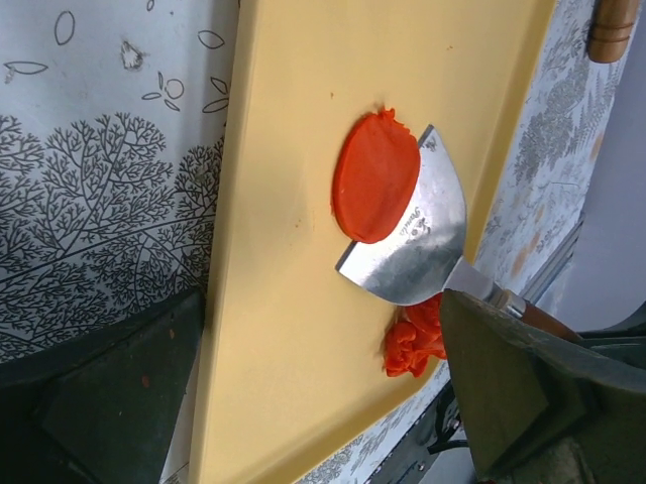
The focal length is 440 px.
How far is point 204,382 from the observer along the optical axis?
0.530 ft

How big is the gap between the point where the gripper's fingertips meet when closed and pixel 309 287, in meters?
0.047

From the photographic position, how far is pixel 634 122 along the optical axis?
1.801ft

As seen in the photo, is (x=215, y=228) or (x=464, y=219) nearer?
(x=215, y=228)

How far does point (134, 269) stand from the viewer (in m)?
0.131

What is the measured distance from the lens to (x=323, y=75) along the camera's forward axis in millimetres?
157

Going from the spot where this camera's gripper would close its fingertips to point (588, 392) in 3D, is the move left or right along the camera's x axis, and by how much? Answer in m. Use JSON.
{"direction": "right", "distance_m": 0.044}

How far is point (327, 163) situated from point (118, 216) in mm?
83

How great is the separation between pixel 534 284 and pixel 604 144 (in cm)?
21.8

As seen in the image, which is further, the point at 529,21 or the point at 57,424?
the point at 529,21

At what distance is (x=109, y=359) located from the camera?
9.0cm

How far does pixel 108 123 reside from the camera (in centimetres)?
11.1

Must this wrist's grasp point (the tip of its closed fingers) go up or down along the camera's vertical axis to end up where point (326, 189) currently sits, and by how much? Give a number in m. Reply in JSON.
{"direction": "up", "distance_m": 0.042}

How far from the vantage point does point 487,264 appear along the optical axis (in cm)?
38.3

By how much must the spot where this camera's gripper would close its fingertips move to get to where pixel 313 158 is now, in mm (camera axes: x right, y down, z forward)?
(-2, -52, 19)

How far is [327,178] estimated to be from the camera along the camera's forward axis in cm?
17.8

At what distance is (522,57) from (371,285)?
7.15 inches

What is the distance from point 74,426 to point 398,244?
0.567ft

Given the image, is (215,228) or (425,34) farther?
(425,34)

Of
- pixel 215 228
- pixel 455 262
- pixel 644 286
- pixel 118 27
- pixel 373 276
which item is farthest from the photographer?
pixel 644 286

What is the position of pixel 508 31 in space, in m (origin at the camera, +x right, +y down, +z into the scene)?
(0.109, -0.123, 0.253)

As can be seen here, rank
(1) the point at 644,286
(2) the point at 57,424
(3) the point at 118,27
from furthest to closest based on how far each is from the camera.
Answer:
(1) the point at 644,286 → (3) the point at 118,27 → (2) the point at 57,424

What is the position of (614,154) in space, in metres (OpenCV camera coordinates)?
(0.395, -0.118, 0.584)

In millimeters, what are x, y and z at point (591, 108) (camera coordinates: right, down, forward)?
(293, -145, 469)

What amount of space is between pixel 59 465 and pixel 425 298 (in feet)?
0.666

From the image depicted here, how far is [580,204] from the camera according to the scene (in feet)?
1.982
